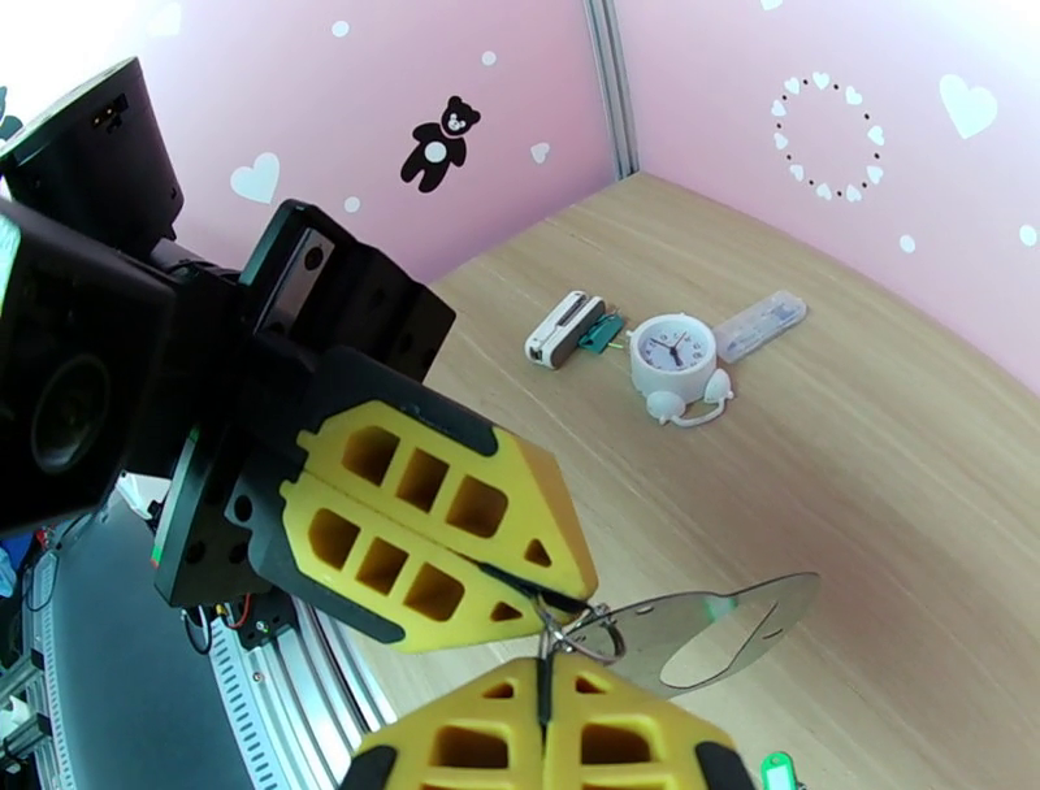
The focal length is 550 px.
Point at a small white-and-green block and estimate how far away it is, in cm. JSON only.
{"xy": [567, 329], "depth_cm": 57.9}
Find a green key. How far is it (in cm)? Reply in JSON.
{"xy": [778, 769], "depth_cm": 28.6}
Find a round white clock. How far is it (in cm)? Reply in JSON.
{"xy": [674, 354], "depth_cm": 52.1}
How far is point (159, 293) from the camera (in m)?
0.066
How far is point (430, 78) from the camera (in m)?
0.643
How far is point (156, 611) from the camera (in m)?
0.467
